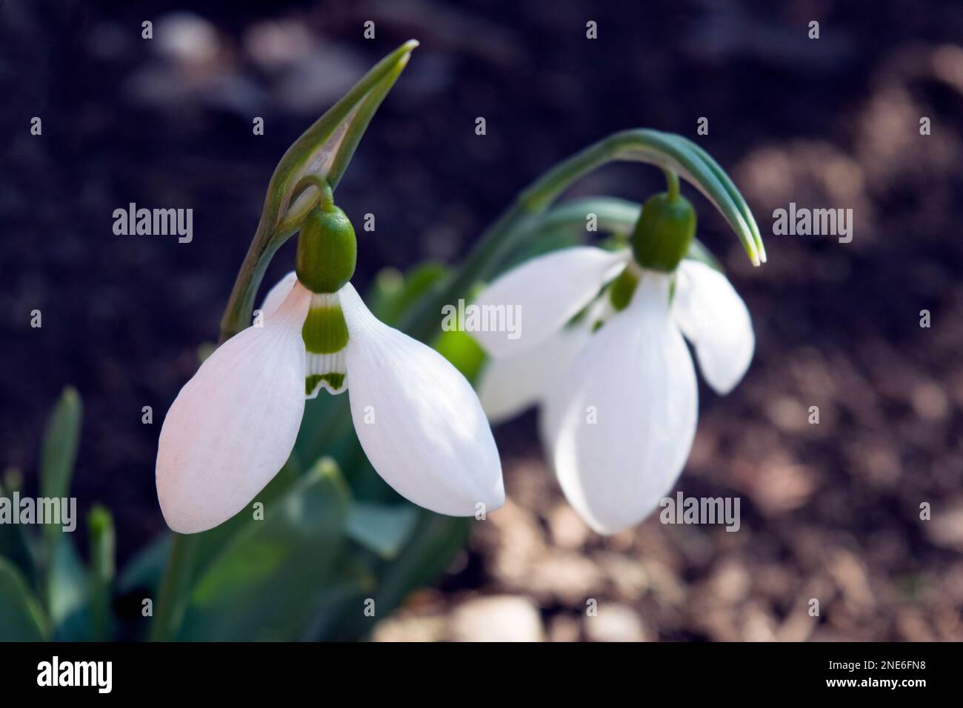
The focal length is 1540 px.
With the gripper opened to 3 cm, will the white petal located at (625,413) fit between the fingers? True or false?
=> true
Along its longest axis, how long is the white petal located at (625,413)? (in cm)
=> 2.7 cm
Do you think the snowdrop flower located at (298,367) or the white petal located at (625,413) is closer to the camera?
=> the snowdrop flower
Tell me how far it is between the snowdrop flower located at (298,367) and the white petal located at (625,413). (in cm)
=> 3.7 cm
